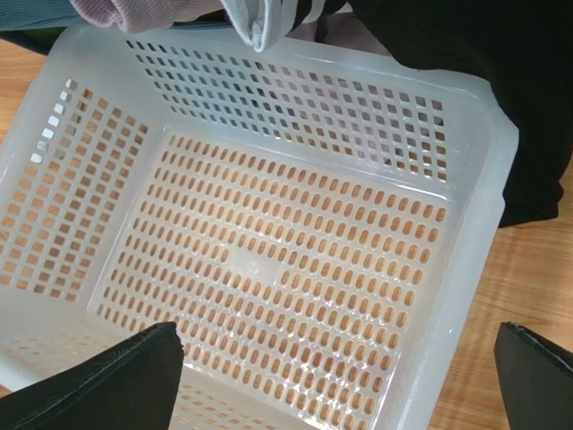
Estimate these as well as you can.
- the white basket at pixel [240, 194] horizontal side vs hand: left
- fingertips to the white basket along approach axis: 10.0 in
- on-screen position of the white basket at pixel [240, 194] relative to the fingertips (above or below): above
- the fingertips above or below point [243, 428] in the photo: above
